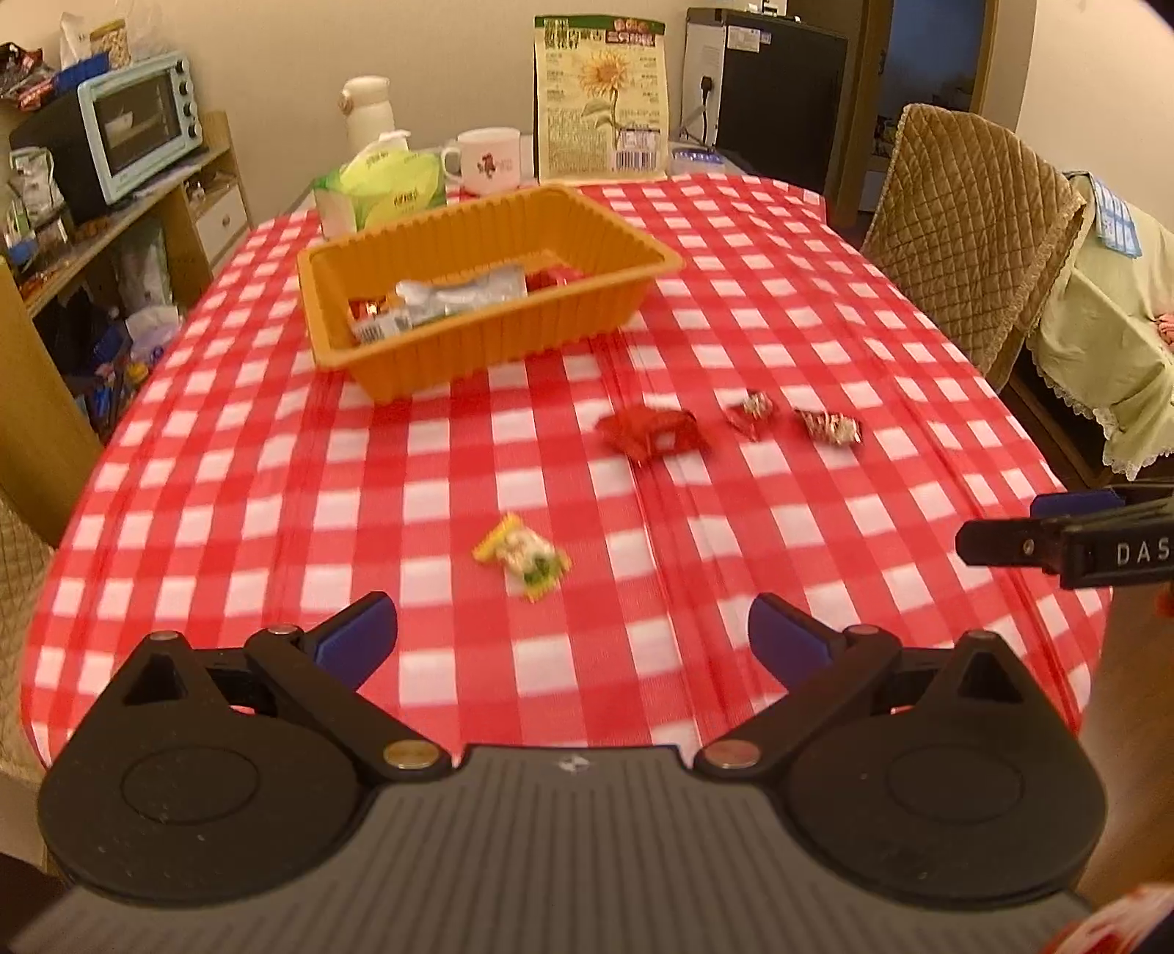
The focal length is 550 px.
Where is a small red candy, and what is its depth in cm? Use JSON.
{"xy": [642, 432], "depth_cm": 31.8}
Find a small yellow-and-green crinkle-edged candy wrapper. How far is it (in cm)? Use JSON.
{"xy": [532, 558], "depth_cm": 27.8}
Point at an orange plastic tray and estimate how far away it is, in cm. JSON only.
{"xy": [544, 227], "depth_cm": 51.9}
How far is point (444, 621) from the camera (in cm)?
26.4
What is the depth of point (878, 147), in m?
2.488
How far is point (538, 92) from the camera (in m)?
0.629
